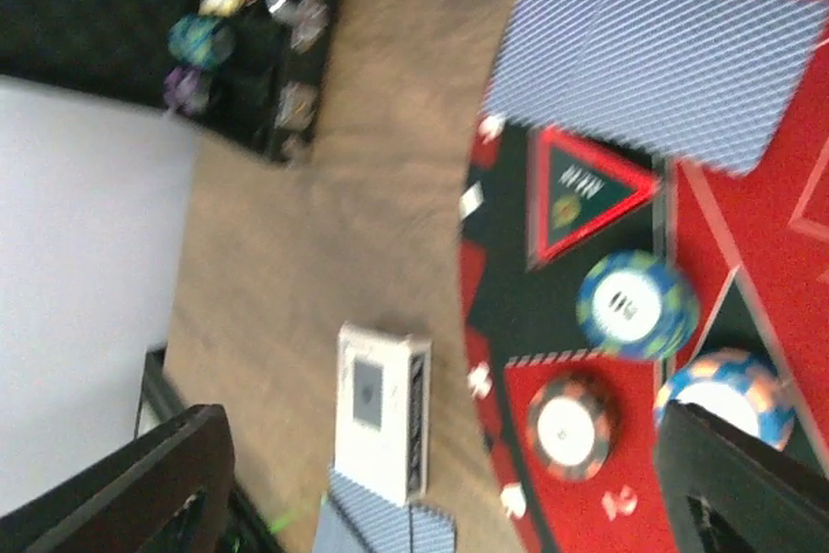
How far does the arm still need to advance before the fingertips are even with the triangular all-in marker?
About 15.0 centimetres, forward only.
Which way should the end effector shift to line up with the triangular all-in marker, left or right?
My answer: right.
